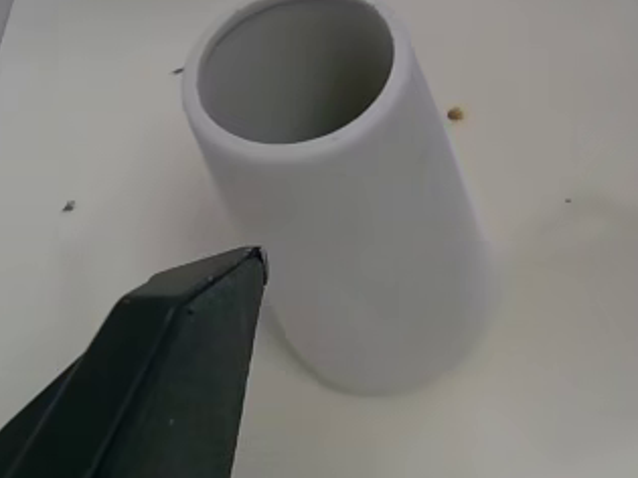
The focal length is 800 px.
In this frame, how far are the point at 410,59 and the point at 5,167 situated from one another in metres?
0.265

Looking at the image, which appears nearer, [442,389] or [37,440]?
[37,440]

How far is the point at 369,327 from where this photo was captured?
0.832 feet

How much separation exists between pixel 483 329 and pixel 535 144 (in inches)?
3.36

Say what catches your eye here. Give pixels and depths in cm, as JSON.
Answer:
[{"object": "cylinder vase", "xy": [337, 211], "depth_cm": 20.6}]

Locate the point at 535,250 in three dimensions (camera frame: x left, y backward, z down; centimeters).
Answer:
(-8.6, -30.9, 0.4)

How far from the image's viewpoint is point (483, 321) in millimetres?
302

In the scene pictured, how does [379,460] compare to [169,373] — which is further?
[379,460]

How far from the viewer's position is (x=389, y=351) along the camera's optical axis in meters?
0.268

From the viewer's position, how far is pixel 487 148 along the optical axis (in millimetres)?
336

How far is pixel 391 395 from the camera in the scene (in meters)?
0.298

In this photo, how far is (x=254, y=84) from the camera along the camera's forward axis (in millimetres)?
222

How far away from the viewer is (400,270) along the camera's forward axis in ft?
0.775

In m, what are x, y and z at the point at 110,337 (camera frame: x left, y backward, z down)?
(0.019, -0.078, 0.009)

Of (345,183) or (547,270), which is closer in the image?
(345,183)

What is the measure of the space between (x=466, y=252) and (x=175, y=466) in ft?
0.673

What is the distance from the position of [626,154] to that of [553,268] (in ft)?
0.198

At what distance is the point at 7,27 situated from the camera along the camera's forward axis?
445 millimetres
